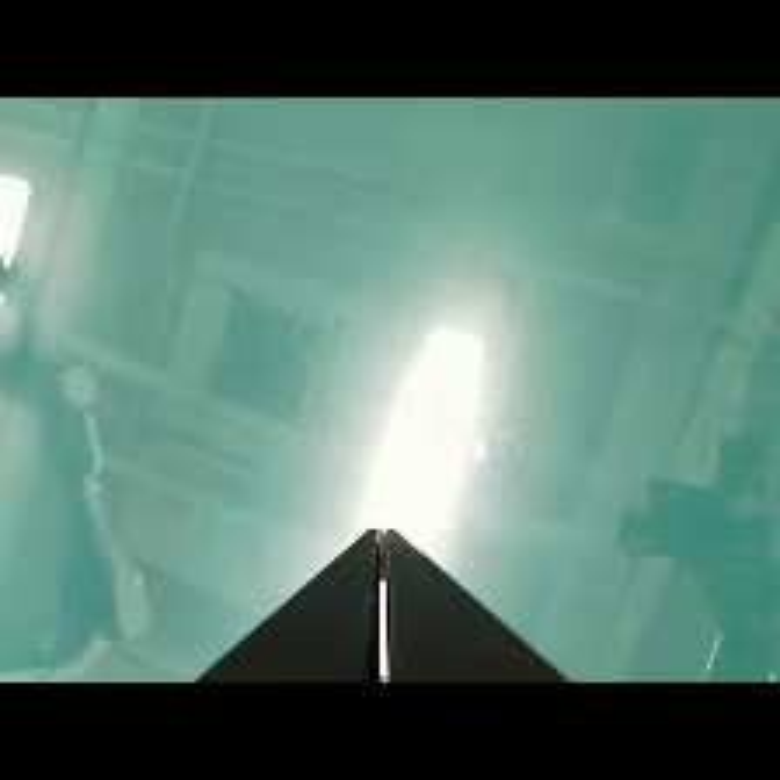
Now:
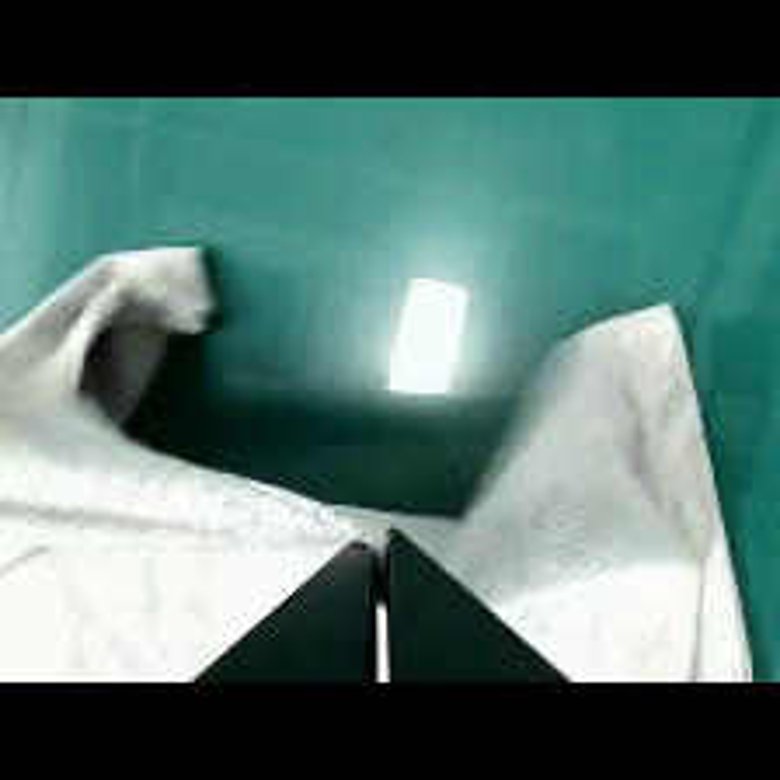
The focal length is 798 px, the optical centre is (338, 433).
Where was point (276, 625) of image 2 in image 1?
on the gripper
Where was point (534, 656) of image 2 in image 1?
on the gripper
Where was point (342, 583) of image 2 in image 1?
on the gripper
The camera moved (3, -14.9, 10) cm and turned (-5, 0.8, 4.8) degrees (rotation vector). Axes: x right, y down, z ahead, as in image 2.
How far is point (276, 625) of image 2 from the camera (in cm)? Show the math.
Same point in image 1: it moves with the camera, so can't triangulate
Estimated depth ≈ 12.0 cm
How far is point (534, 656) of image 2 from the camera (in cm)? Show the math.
Same point in image 1: it moves with the camera, so can't triangulate
Estimated depth ≈ 10.9 cm
